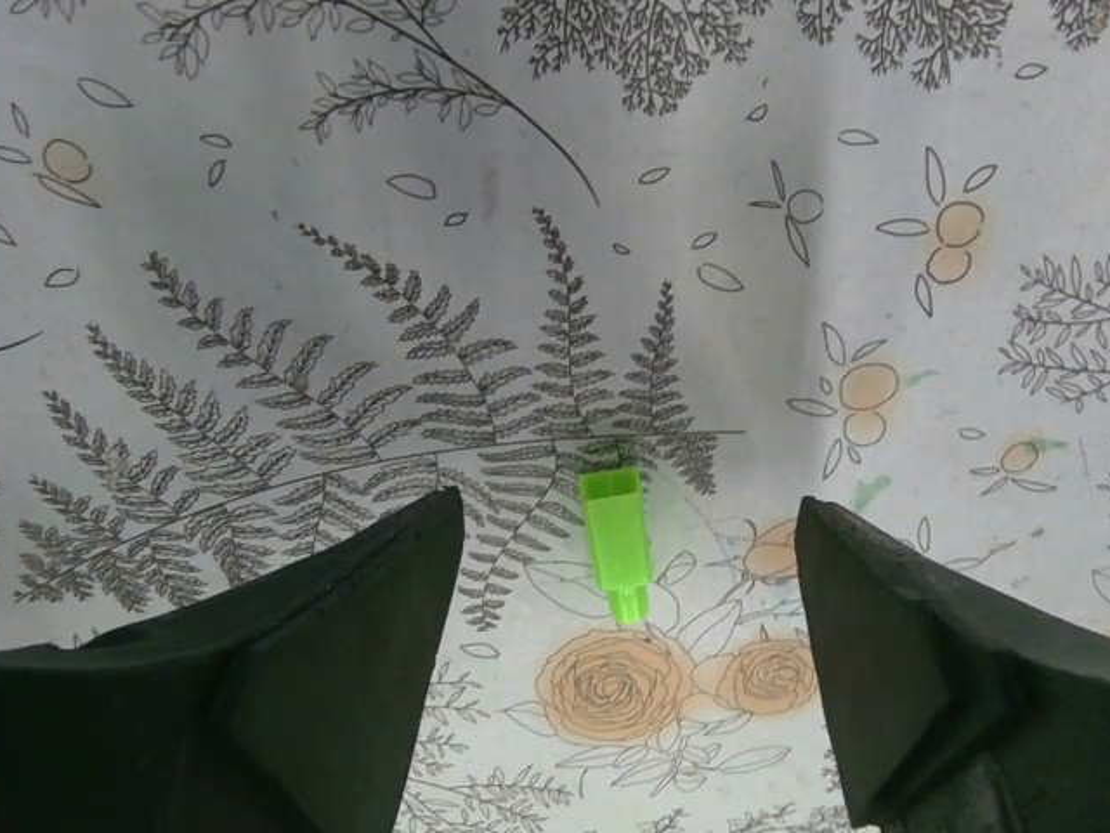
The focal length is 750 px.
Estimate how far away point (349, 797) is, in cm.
9.7
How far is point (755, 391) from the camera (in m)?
0.157
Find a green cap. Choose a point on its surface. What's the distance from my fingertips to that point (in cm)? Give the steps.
Where the fingertips would meet: pixel (622, 518), depth ≈ 14.9 cm
Green cap: pixel (611, 490), depth ≈ 15.6 cm
Ahead = object depth - fingertip depth = 15.6 - 14.9 = 0.7 cm
Right of the fingertips ≈ -0.2 cm
Down from the fingertips ≈ -0.5 cm
Straight-line distance = √(ahead² + right² + down²) = √(0.7² + (-0.2)² + (-0.5)²) = 0.9 cm
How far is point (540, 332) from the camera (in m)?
0.148
